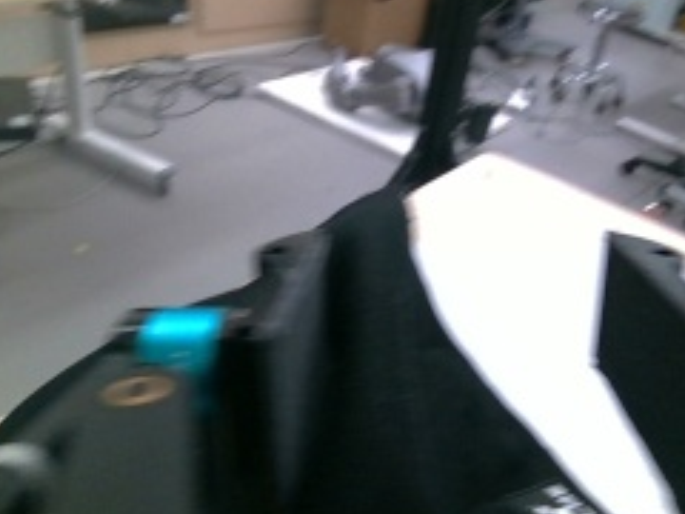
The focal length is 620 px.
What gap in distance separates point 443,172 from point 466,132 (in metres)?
0.76

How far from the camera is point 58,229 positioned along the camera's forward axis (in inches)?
67.84

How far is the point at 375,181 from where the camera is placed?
7.100ft

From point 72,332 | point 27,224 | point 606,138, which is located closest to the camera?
point 72,332

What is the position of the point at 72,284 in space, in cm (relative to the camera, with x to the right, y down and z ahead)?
(-64.1, 6.5, 155.4)

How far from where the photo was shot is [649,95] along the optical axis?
334.8cm

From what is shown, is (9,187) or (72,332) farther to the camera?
(9,187)

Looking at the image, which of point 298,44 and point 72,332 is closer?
point 72,332

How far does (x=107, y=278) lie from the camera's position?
62.49 inches

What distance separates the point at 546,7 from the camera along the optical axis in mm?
4520

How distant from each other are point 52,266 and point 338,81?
1.43 meters

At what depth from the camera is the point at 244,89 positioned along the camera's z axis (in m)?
2.69

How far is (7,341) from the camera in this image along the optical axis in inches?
54.61

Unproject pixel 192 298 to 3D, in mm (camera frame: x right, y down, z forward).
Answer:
(-361, 101, 1563)

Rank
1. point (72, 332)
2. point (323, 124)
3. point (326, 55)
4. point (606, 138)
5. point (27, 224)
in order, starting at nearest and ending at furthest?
point (72, 332), point (27, 224), point (323, 124), point (606, 138), point (326, 55)

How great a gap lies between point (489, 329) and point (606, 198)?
1888 mm

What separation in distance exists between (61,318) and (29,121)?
95.8cm

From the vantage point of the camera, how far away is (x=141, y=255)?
1680 millimetres

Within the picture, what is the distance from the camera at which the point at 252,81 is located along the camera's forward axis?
278.7 centimetres

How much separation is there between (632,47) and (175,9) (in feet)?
10.49

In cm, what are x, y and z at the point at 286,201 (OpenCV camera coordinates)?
(-16.9, -17.6, 197.7)

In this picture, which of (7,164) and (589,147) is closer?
(7,164)

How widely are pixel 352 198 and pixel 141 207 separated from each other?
2.116 ft
